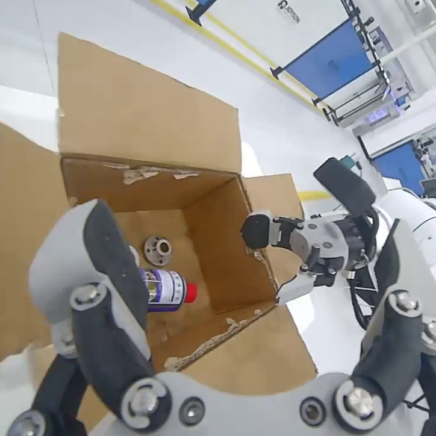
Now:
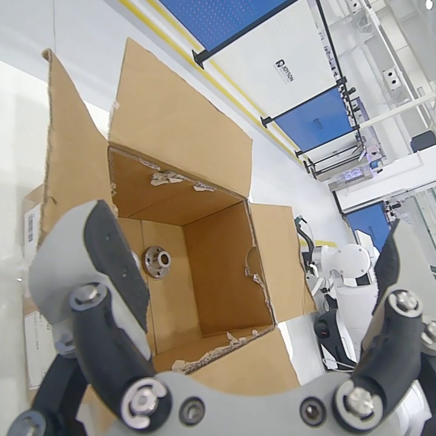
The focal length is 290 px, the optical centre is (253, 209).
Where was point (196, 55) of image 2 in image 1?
[191, 11]
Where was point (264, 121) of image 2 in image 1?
[274, 72]
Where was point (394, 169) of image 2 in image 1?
[423, 103]
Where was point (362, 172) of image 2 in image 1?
[387, 111]
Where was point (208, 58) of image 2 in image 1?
[204, 13]
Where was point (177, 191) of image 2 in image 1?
[159, 182]
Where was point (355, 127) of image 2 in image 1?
[375, 63]
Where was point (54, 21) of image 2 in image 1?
[36, 7]
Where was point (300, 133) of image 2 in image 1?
[316, 78]
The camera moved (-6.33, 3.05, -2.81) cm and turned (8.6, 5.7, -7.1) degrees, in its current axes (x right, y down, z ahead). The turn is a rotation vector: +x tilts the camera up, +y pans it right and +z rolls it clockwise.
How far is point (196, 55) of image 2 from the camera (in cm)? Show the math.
In image 1: (191, 11)
Lens distortion: too large to triangulate
Estimated depth ≈ 245.1 cm
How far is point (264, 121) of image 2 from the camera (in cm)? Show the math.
In image 1: (274, 72)
Lens distortion: small
Without the rotation = (274, 72) rotated by (-8.6, -5.7, 7.1) degrees = (258, 124)
Shift in x = 258 - 264 = -6 px, too small to triangulate
Estimated depth ≈ 364.0 cm
